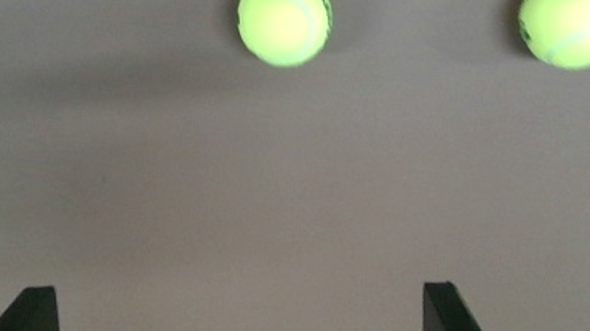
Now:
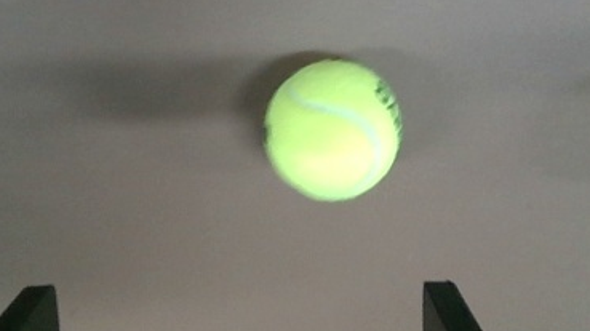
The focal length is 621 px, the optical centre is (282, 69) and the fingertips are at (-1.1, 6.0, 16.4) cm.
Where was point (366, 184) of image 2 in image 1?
[308, 49]
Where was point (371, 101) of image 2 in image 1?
out of view
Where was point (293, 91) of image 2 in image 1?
out of view
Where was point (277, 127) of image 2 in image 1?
[245, 11]
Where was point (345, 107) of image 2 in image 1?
out of view
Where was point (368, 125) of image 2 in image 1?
[306, 6]
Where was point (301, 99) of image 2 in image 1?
out of view
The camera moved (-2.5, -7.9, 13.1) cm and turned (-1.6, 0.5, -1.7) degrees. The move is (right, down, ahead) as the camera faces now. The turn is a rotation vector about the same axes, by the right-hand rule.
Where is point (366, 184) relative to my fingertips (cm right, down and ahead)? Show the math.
Match in image 1: (308, 49)
Lens distortion: small
Without the rotation = (308, 49) rotated by (1.6, -0.5, 1.7) degrees = (303, 32)
Disparity in y = 32 - 184 = -152 px
Pixels from centre = 32 - 69 = -37 px
Depth = (focal length * move down - pixels from centre * move ahead) / disparity = (621 * (-7.9) - (-37) * 13.1) / (-152) = (-4905.9 - (-484.7)) / (-152) = -4421.2 / (-152) = 29.1 cm
Right of the camera = (x - centre x) * depth / focal length = (366 - 282) * 29.1 / 621 = 3.9 cm
Down from the camera = (y - centre y) * depth / focal length = (184 - 69) * 29.1 / 621 = 5.4 cm
Offset = (right, down, depth) - fingertips = (3.9, 5.4, 29.1) - (-1.1, 6.0, 16.4) = (5.0, -0.6, 12.7) cm
Between the fingers? no
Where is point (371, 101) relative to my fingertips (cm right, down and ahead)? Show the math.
Match in image 1: out of view, so can't triangulate
Depth ≈ 28.7 cm
Right of the camera = (x - centre x) * depth / focal length = (371 - 282) * 28.7 / 621 = 4.1 cm
Down from the camera = (y - centre y) * depth / focal length = (101 - 69) * 28.7 / 621 = 1.5 cm
Offset = (right, down, depth) - fingertips = (4.1, 1.5, 28.7) - (-1.1, 6.0, 16.4) = (5.2, -4.5, 12.3) cm
Between the fingers? no
